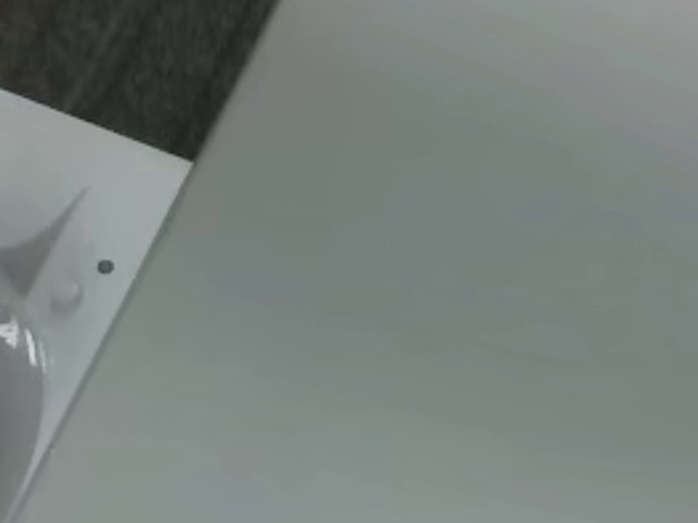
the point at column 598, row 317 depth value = 23.3 cm.
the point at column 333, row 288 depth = 23.8 cm.
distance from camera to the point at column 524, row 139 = 24.6 cm.
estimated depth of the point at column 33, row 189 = 78.0 cm.
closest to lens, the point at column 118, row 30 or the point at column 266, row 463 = The point at column 266, row 463.
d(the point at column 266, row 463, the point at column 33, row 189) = 57.3 cm.
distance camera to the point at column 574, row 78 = 24.9 cm.
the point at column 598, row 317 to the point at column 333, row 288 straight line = 3.9 cm.
